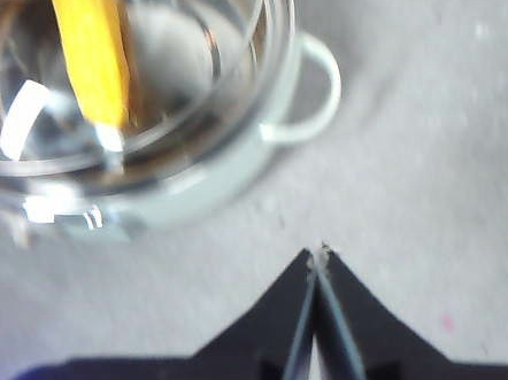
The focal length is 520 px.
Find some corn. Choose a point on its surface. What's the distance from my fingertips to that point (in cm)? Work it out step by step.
Where the fingertips would meet: at (321, 261), depth ≈ 13.4 cm
Corn: at (92, 38), depth ≈ 33.2 cm
Forward = object depth - fingertip depth = 33.2 - 13.4 = 19.8 cm
Right of the fingertips ≈ -14.6 cm
Down from the fingertips ≈ -10.4 cm
Straight-line distance = √(forward² + right² + down²) = √(19.8² + (-14.6)² + (-10.4)²) = 26.7 cm
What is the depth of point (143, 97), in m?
0.412
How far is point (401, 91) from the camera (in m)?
0.461
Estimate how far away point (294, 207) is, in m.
0.430
